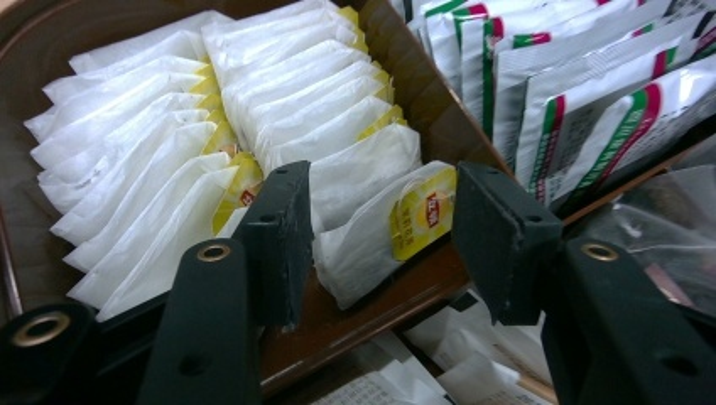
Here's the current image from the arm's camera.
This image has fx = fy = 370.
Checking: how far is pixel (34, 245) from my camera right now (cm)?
9

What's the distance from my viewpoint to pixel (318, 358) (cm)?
10

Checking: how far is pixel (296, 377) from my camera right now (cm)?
9

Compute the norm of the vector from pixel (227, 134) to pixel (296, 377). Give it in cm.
8

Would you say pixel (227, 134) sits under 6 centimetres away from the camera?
No

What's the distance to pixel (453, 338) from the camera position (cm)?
11

